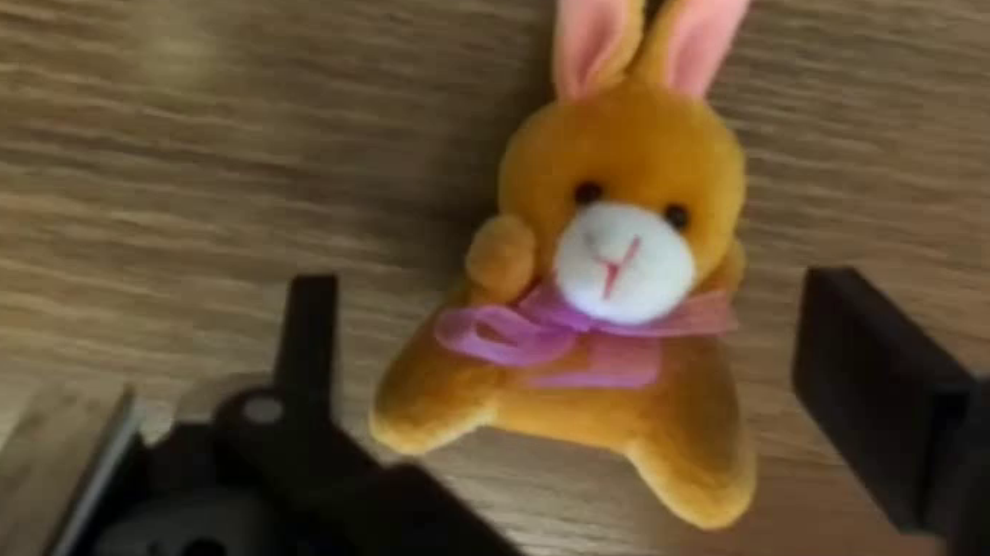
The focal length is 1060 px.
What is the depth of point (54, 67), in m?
0.17
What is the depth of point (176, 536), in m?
0.10
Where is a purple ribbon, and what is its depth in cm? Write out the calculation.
Location: (534, 327)
Opposite edges: (435, 334), (719, 334)
Apparent size = 719 − 435 = 284 px
Physical size ≈ 4.7 cm
Depth = focal length × physical size ÷ apparent size = 1060 × 4.7 ÷ 284 = 17.5 cm
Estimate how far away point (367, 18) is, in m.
0.18
